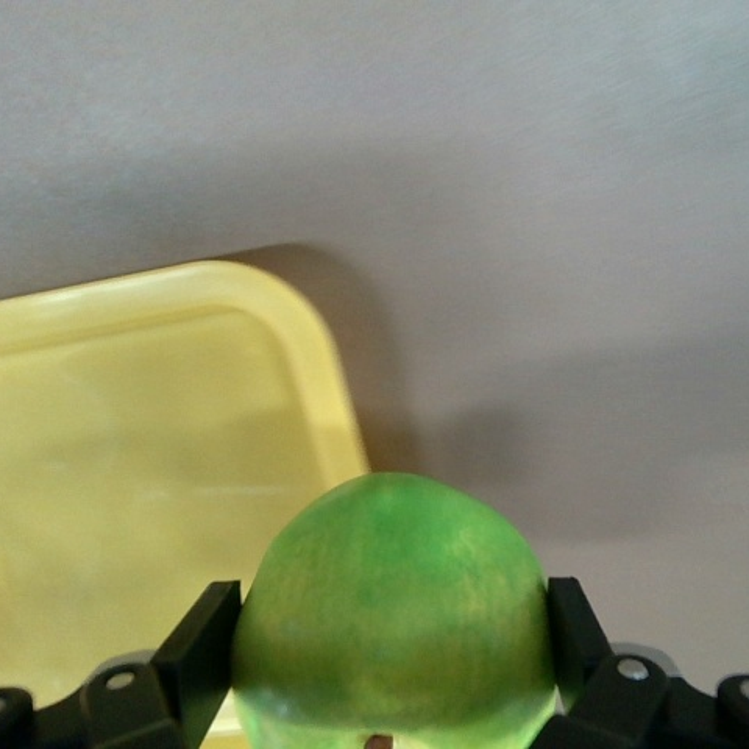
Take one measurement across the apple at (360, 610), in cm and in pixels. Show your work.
Real span ≈ 7.1 cm
Endpoints: (242, 610), (546, 610)
Span in the image = 546 − 242 = 304 px
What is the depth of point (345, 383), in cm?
23.3
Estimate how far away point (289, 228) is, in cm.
21.1
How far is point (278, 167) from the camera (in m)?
0.204
